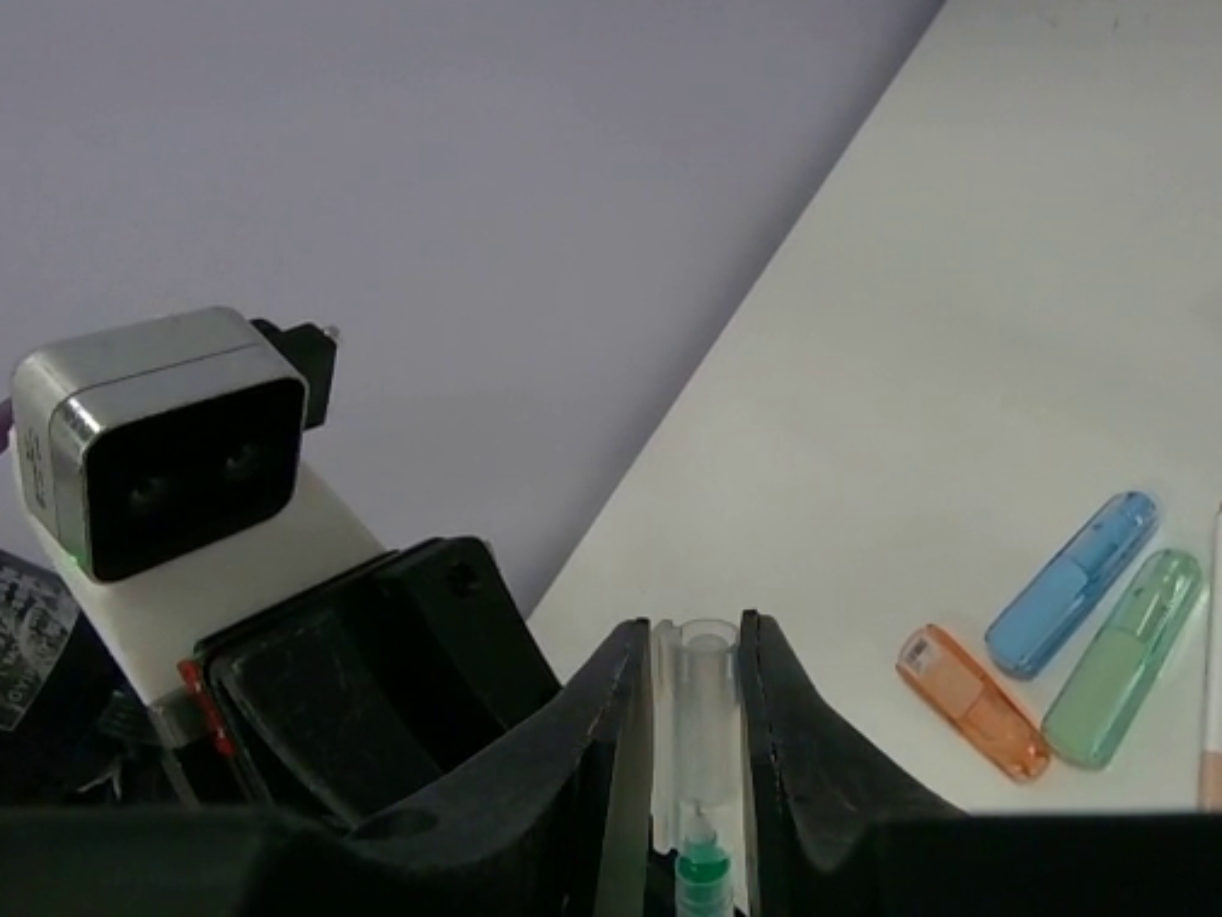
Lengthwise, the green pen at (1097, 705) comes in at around 8.5 cm.
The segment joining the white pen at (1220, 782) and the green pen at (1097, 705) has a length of 4.9 cm.
